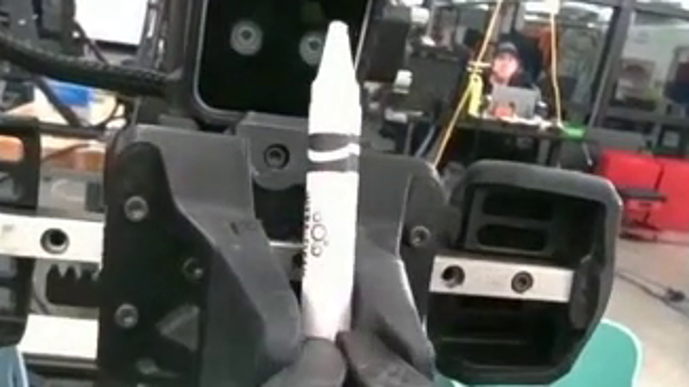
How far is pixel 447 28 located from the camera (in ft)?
15.34

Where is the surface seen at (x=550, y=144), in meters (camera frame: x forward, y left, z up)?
(4.415, -1.260, 0.290)

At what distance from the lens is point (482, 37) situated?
182.75 inches

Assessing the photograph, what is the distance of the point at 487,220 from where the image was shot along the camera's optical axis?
193 mm

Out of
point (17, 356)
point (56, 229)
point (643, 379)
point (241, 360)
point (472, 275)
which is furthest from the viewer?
point (643, 379)

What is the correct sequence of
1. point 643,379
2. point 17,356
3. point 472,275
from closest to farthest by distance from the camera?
point 472,275, point 17,356, point 643,379

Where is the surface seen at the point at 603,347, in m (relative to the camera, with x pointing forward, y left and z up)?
(0.547, -0.202, -0.122)

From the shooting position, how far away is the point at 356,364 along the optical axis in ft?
0.31

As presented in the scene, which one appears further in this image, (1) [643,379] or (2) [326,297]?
(1) [643,379]

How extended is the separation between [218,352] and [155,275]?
0.04 metres

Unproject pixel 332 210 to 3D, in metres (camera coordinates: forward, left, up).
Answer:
(0.118, 0.002, -0.003)

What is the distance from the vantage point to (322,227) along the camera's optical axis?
0.12m

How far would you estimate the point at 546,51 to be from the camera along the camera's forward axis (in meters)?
4.76

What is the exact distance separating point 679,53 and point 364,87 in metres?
5.26

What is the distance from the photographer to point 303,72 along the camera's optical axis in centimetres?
19.0

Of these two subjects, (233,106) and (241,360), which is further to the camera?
(233,106)

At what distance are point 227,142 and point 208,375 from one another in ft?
0.17

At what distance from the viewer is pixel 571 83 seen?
4.82m

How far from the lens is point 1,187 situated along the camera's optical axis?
16.4 cm

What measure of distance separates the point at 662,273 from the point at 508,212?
4.43 meters

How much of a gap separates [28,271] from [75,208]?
0.065 ft

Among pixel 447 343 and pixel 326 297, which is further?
pixel 447 343
